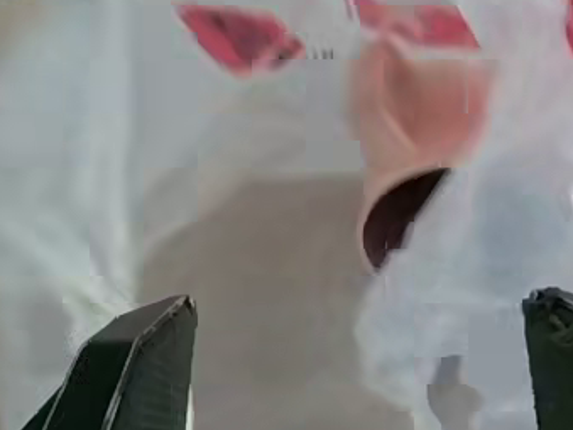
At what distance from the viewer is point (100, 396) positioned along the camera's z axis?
2.67 inches

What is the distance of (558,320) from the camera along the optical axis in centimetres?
8.8

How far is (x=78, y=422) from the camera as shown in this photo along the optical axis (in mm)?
65

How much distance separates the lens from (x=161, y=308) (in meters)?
0.093

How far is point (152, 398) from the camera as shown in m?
0.075

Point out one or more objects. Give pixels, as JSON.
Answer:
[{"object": "pinkish-beige mug", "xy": [418, 129]}]

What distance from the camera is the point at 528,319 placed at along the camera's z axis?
0.098 metres
